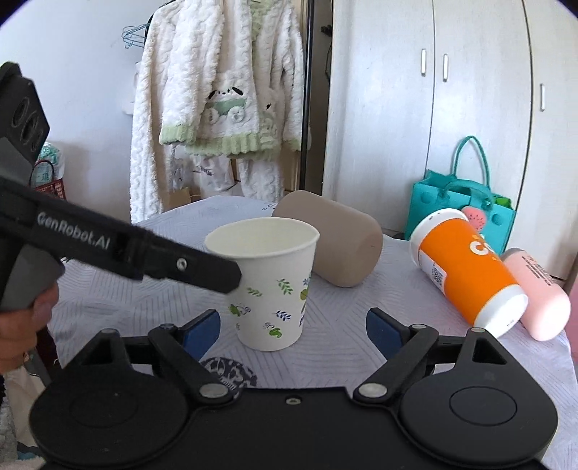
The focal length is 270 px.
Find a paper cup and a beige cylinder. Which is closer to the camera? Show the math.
Paper cup: at (285, 239), depth ≈ 15.9 cm
Beige cylinder: at (350, 243), depth ≈ 23.0 cm
Compare the depths: 15.9 < 23.0
Closer: paper cup
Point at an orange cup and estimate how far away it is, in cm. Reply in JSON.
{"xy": [448, 250], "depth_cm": 23.0}
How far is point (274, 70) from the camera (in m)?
0.713
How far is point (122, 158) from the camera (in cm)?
112.9
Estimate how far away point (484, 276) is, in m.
0.190
